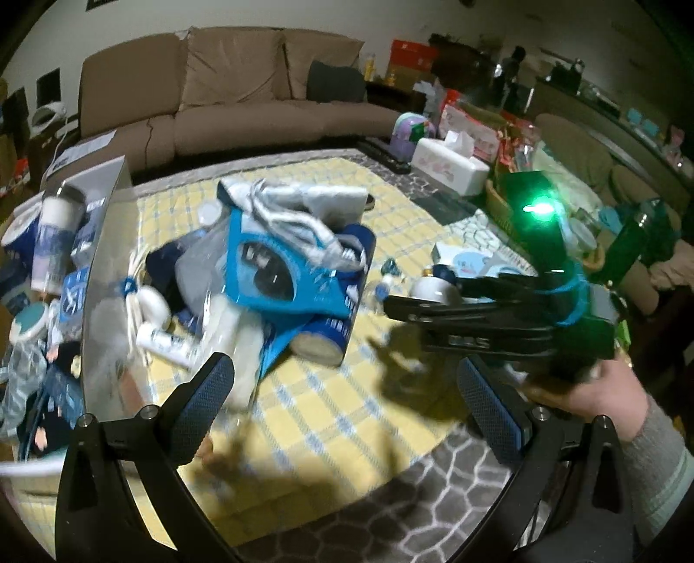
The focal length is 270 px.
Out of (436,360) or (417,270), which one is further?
(417,270)

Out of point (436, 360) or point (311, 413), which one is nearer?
point (311, 413)

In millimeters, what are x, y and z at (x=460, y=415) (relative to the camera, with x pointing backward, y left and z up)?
(-210, -109, -128)

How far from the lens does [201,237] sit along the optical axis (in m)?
0.22

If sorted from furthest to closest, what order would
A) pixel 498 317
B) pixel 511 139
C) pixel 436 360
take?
pixel 511 139, pixel 436 360, pixel 498 317

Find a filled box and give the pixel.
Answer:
(109, 289)

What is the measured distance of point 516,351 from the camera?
0.11 meters

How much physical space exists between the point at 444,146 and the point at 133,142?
101.0 cm

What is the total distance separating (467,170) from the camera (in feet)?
1.62

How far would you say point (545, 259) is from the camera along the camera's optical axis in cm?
10.8

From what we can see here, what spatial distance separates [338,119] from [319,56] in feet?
2.00

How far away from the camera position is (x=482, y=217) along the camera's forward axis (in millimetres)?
491

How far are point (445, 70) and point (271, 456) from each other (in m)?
2.66

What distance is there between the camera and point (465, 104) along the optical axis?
0.57 m

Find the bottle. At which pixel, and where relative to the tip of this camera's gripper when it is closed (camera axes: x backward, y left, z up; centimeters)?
[434, 286], offset (-8.0, -7.3, 2.9)

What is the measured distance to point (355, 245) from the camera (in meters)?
0.26

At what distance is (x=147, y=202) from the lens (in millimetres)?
365

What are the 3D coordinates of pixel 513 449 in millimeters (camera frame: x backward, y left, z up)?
(-56, -51, -51)

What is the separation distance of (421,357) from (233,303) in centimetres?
18.2
